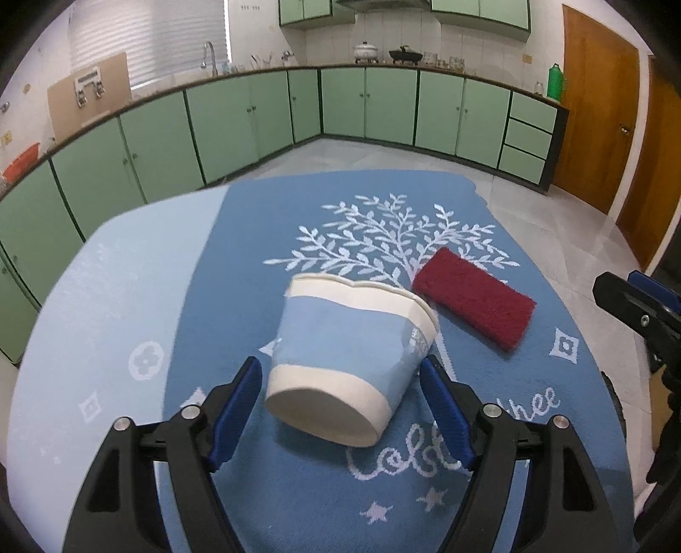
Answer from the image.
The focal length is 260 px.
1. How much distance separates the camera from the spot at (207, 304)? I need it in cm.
Approx. 17 centimeters
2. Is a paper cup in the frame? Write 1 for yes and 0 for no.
1
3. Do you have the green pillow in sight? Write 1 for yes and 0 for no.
0
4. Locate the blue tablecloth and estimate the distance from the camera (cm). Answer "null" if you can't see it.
(273, 221), 24 centimeters
